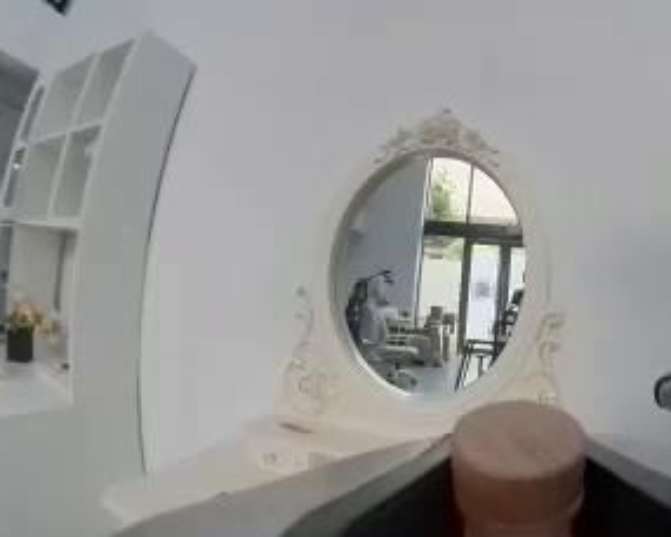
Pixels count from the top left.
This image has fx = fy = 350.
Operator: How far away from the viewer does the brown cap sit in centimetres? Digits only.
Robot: 6.8
